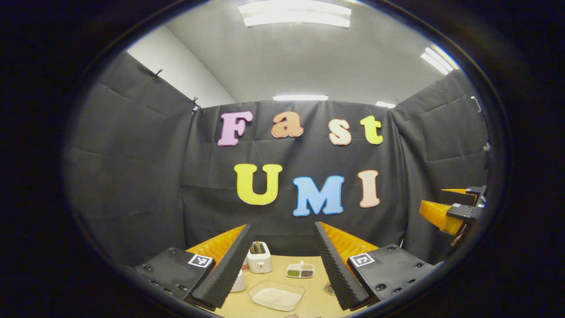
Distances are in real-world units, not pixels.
### how far apart pixel (366, 79) and pixel (331, 74)
Round it. Answer in a sentence.
As the crow flies, pixel (366, 79) to pixel (331, 74) is 74 cm.

### Pixel (331, 74) or pixel (345, 187): which one is farther away from the camera? Answer in a sentence.
Comparing pixel (345, 187) and pixel (331, 74), the more distant object is pixel (331, 74).

### closer one? pixel (374, 130) / pixel (366, 79)
Answer in a sentence.
In the comparison between pixel (374, 130) and pixel (366, 79), the closer to the camera is pixel (374, 130).

### Tell me how far into the scene pixel (219, 146) sits, measured from the camera. Round it. Answer in a sentence.
Pixel (219, 146) has a depth from the camera of 110 cm.

### Can you tell how far pixel (338, 78) is from the camera? Round it. Answer in a sentence.
Pixel (338, 78) lies at roughly 222 cm from the camera.

### distance pixel (345, 187) and pixel (254, 66)
Round it. Answer in a sentence.
A straight line from pixel (345, 187) to pixel (254, 66) would be 281 cm long.

